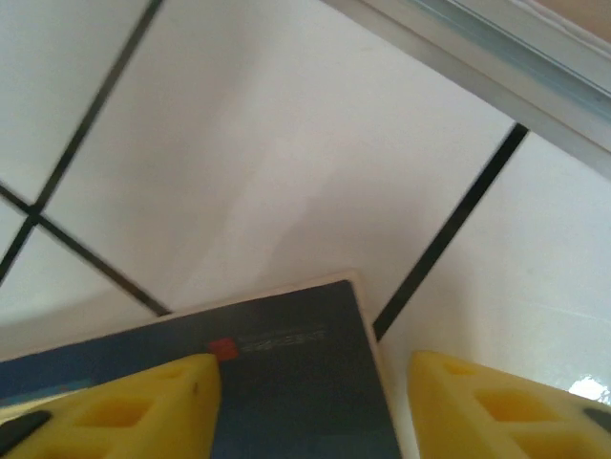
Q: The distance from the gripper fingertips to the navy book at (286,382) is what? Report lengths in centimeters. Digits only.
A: 1
